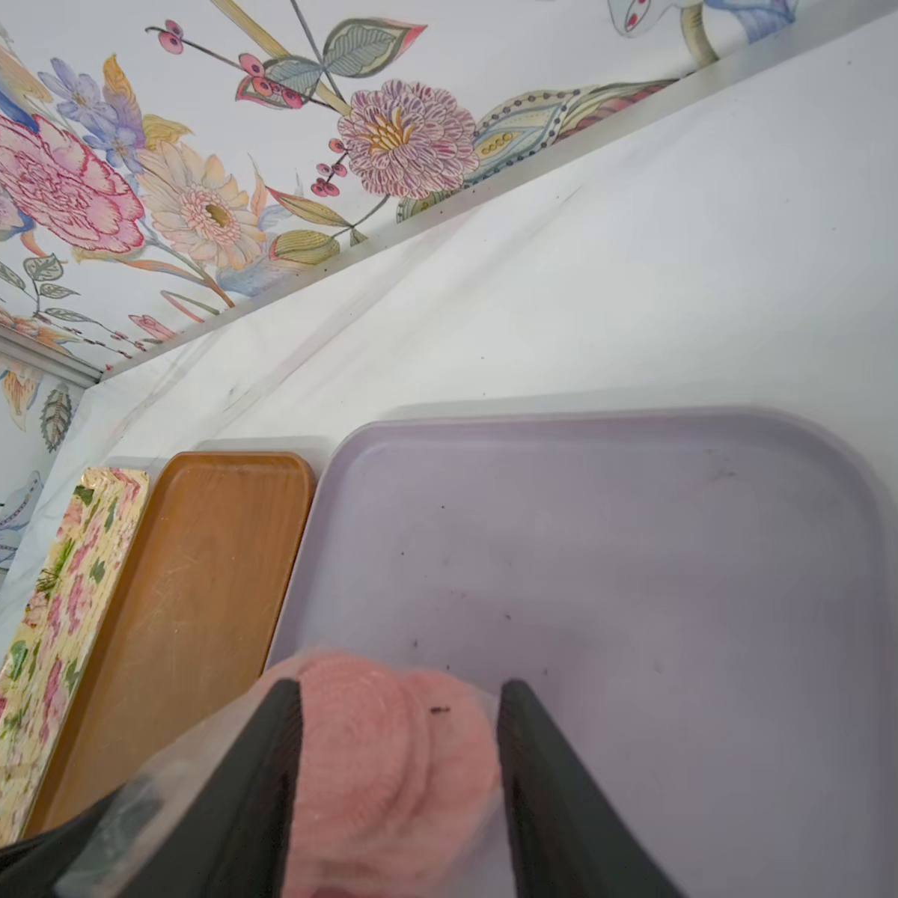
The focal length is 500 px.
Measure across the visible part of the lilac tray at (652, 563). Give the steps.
Physical span ~ 22.6 cm
Opposite edges: (270, 654), (894, 654)
Span in the image = 894 - 270 = 624 px
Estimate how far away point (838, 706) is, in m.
0.118
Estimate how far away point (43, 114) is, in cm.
35.2
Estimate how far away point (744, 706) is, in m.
0.129
